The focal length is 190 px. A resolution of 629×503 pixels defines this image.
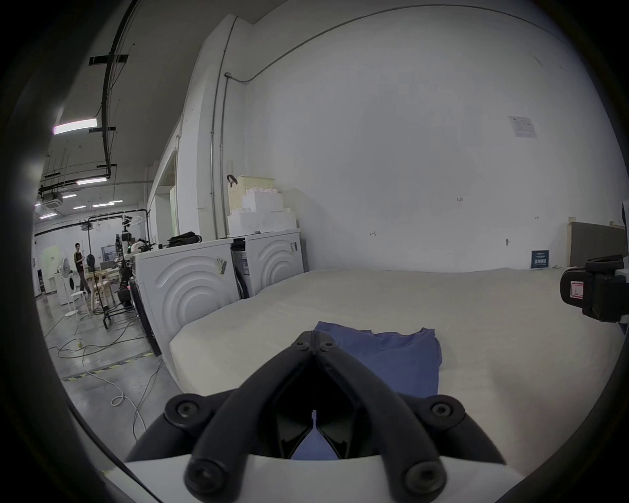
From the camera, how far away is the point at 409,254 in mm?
1187

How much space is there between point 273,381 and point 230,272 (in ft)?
3.481

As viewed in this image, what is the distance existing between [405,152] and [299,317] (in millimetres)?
1226

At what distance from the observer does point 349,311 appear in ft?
2.252

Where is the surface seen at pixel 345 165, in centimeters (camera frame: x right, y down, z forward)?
(23.9, -67.7, 134.5)

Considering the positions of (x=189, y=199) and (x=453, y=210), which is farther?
(x=189, y=199)

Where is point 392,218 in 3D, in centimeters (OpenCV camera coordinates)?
(54.3, -23.6, 121.4)

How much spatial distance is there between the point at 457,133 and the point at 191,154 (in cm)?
251.8

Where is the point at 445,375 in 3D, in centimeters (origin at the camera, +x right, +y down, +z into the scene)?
(28.8, 27.3, 28.2)

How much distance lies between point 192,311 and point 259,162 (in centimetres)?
173.4

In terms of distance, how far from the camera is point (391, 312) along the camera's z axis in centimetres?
62.0

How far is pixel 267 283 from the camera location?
4.060ft

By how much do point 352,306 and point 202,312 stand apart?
0.759 metres

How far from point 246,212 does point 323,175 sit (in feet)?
2.365

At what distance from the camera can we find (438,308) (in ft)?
1.861

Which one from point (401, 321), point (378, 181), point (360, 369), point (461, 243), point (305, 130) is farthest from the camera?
point (305, 130)

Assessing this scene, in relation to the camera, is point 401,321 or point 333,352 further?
point 401,321

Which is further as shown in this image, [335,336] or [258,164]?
[258,164]

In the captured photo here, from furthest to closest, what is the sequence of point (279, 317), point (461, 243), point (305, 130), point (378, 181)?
point (305, 130) → point (378, 181) → point (461, 243) → point (279, 317)

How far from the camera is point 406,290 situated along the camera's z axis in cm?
80.1

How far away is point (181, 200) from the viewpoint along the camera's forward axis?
1.896 meters

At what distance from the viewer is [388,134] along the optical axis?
1103 millimetres

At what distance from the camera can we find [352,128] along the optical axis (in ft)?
4.082
